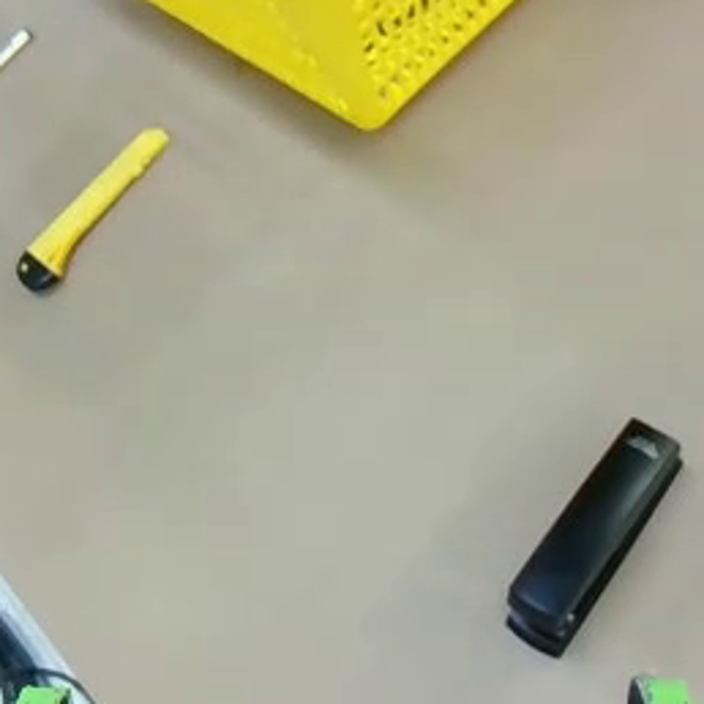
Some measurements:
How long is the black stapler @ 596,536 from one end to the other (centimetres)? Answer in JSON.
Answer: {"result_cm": 11.5}
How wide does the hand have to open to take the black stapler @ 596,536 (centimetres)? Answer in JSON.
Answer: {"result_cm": 3.4}
